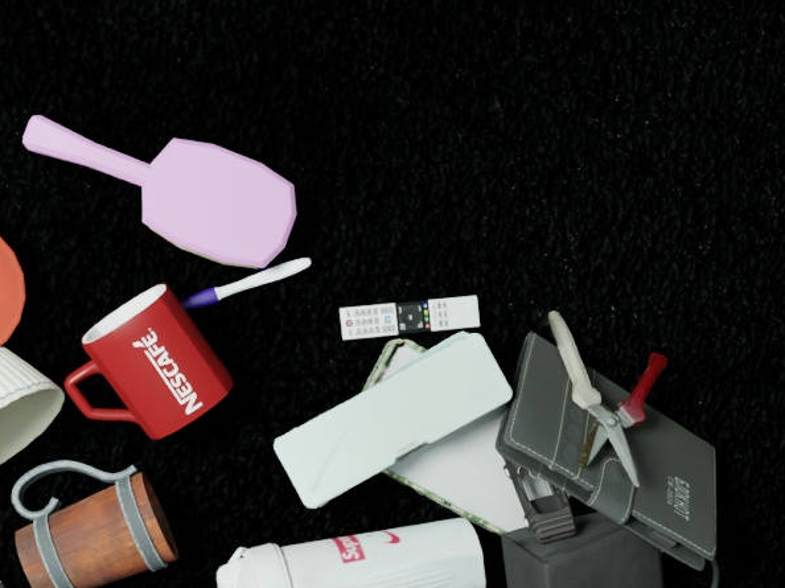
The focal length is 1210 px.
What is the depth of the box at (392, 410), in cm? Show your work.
Edges: (288, 476), (496, 359)
Physical size across the line of sight ≈ 19.8 cm
Apparent size = √((496 − 288)² + (476 − 359)²) = 239 px
Depth = focal length × physical size / apparent size = 1210 × 19.8 / 239 = 100.2 cm
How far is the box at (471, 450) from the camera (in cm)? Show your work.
Edges: (364, 386), (523, 511)
Physical size across the line of sight ≈ 17.8 cm
Apparent size = √((523 − 364)² + (511 − 386)²) = 202 px
Depth = focal length × physical size / apparent size = 1210 × 17.8 / 202 = 106.6 cm
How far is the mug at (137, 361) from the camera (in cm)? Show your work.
Edges: (82, 413), (200, 331)
Physical size across the line of sight ≈ 11.8 cm
Apparent size = √((200 − 82)² + (413 − 331)²) = 144 px
Depth = focal length × physical size / apparent size = 1210 × 11.8 / 144 = 99.2 cm
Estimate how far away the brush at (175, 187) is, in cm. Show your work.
Edges: (23, 133), (292, 232)
Physical size across the line of sight ≈ 24.0 cm
Apparent size = √((292 − 23)² + (232 − 133)²) = 287 px
Depth = focal length × physical size / apparent size = 1210 × 24.0 / 287 = 101.2 cm
